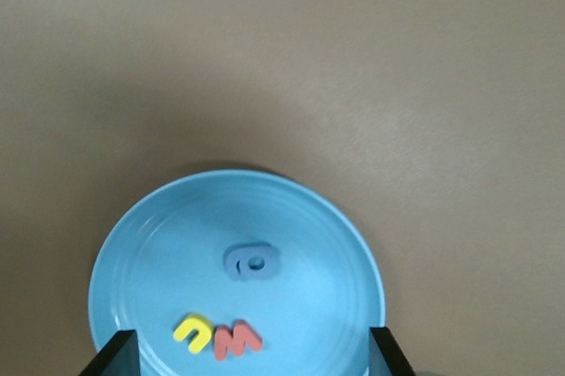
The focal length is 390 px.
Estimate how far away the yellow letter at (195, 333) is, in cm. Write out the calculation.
Physical size: about 2.4 cm
Endpoints: (181, 322), (208, 343)
Apparent size = sqrt((208 - 181)^2 + (343 - 322)^2) = 34 px
Distance from the camera = focal length * physical size / apparent size = 390 * 2.4 / 34 = 27.5 cm
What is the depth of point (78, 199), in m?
0.269
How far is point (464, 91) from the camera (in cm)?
25.4
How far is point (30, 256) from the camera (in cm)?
27.7
